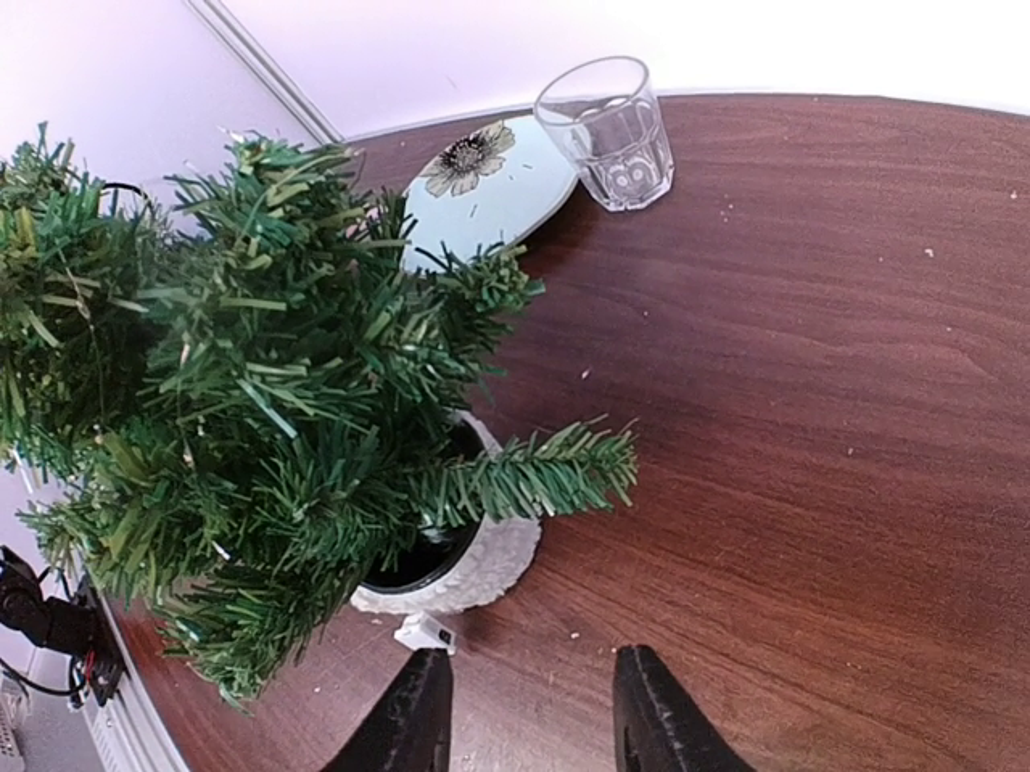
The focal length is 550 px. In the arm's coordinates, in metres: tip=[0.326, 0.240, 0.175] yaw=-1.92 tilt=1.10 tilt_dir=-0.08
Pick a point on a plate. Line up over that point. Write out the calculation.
Plate: pixel (499, 180)
Spot straight below the gripper: (697, 691)
Offset right in the image ≈ -0.095 m
Offset up in the image ≈ 0.407 m
Image right, in the arm's axes = (cos(yaw), sin(yaw)) = (cos(-1.92), sin(-1.92)) = (-0.342, -0.940)
Image up, in the arm's axes = (-sin(yaw), cos(yaw)) = (0.940, -0.342)
Move = offset right · image right + offset up · image up = -0.095 · (-0.342, -0.940) + 0.407 · (0.940, -0.342) = (0.415, -0.050) m
New position = tip + move = (0.326, 0.240) + (0.415, -0.050) = (0.741, 0.190) m
Length of the move = √(0.415² + (-0.050)²) = 0.418 m
Lined up to begin with (within 0.02 m)? 0.418 ≥ 0.02, so no
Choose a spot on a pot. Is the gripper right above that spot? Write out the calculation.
Pot: pixel (456, 571)
Spot straight below the gripper: (697, 691)
Offset right in the image ≈ -0.086 m
Offset up in the image ≈ 0.057 m
Image right, in the arm's axes = (cos(yaw), sin(yaw)) = (cos(-1.92), sin(-1.92)) = (-0.342, -0.940)
Image up, in the arm's axes = (-sin(yaw), cos(yaw)) = (0.940, -0.342)
Move = offset right · image right + offset up · image up = -0.086 · (-0.342, -0.940) + 0.057 · (0.940, -0.342) = (0.083, 0.061) m
New position = tip + move = (0.326, 0.240) + (0.083, 0.061) = (0.409, 0.301) m
Length of the move = √(0.083² + 0.061²) = 0.103 m
Lined up (within 0.02 m)? 0.103 ≥ 0.02, so no
